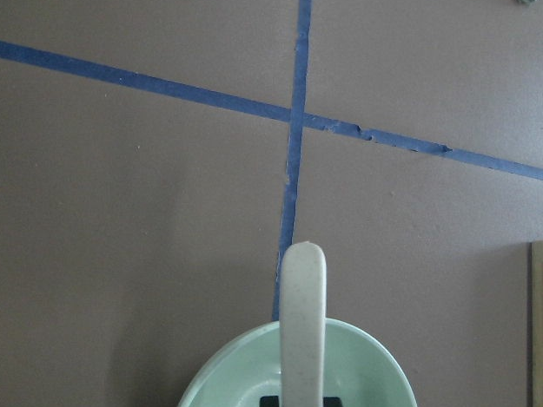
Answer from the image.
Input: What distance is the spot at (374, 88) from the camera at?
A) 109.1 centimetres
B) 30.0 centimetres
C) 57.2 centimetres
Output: B
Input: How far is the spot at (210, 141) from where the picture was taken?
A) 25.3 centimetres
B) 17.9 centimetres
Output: A
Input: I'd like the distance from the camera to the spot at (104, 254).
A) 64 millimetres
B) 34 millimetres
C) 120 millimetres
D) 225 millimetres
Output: D
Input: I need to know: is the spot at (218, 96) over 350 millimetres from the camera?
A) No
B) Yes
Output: A
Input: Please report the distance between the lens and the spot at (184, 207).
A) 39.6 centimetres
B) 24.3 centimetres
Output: B
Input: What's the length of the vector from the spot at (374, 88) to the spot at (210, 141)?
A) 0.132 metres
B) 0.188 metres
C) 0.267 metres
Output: A
